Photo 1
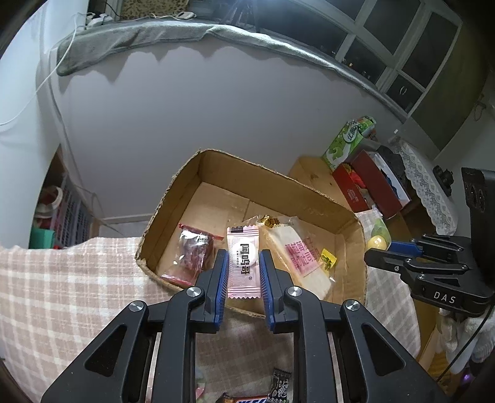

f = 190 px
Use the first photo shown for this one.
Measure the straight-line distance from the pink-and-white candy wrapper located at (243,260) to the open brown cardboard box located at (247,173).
0.154m
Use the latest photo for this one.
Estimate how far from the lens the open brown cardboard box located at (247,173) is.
0.254m
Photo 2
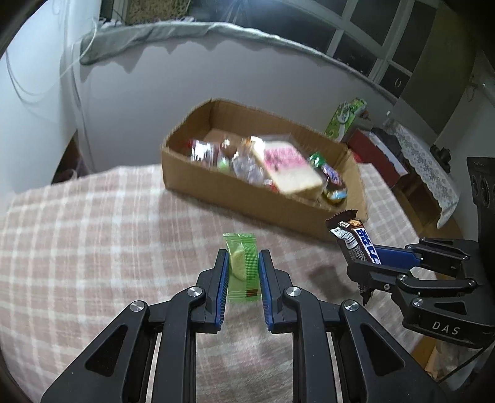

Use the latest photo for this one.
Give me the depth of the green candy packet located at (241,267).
0.113m
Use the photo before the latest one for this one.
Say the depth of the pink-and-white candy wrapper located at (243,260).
0.123m
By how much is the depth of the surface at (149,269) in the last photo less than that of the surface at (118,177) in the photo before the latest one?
0.439m
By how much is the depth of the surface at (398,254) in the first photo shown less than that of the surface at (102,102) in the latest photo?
0.294m
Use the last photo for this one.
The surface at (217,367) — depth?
0.126m
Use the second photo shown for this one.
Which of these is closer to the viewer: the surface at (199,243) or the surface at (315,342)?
the surface at (315,342)
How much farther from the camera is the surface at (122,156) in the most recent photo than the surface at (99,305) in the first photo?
0.478m
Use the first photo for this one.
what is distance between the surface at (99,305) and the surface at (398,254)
0.312m
